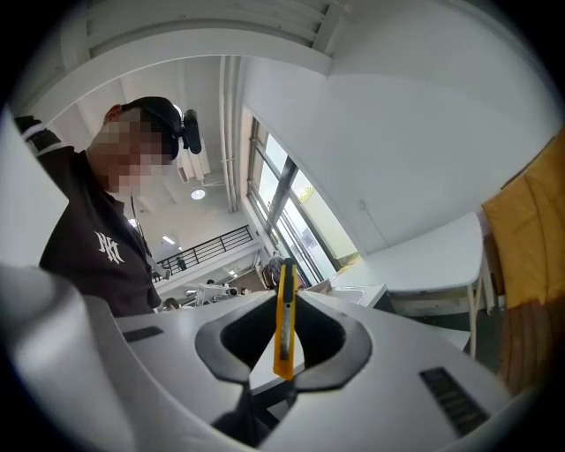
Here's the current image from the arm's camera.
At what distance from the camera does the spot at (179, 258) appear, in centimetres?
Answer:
around 459.8cm
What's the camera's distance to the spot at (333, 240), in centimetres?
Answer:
around 231.6cm
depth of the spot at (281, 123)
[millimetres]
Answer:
around 1789mm
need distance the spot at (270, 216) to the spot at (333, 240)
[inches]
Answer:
around 84.6in
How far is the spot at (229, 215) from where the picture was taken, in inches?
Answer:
around 232.2in
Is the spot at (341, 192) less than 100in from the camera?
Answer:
yes
